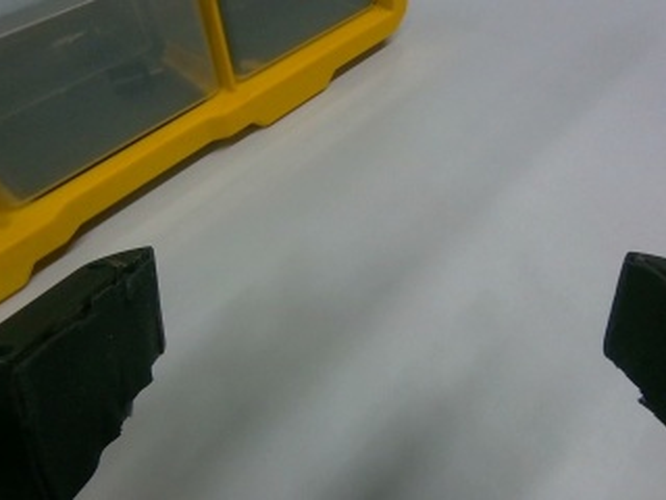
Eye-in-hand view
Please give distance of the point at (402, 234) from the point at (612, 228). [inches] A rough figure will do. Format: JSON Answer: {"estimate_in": 4}
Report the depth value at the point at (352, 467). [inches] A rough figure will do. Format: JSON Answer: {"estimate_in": 6}
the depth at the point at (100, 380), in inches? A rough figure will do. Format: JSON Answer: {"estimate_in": 3}
